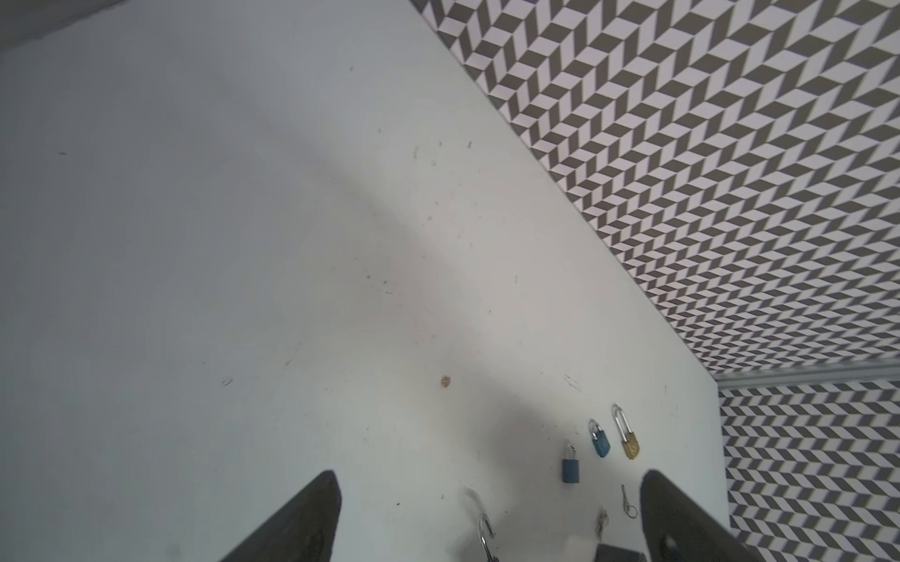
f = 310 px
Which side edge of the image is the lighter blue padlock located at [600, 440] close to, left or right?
right

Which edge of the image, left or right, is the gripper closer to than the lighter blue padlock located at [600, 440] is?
left

